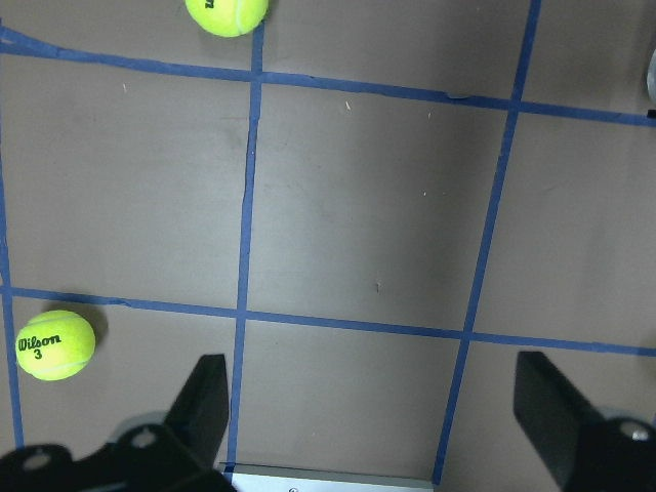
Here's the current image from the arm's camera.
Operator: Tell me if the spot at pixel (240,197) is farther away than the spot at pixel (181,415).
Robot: yes
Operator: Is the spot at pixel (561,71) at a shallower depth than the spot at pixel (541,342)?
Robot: yes
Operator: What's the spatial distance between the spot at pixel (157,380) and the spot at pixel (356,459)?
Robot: 0.242 meters
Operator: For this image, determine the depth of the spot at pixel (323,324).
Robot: 0.506 meters
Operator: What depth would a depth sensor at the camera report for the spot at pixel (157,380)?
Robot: 0.522 meters
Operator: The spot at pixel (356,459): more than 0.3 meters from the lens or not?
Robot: yes
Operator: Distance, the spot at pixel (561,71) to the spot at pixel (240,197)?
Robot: 0.321 meters
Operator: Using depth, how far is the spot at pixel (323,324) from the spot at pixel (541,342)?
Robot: 0.236 meters
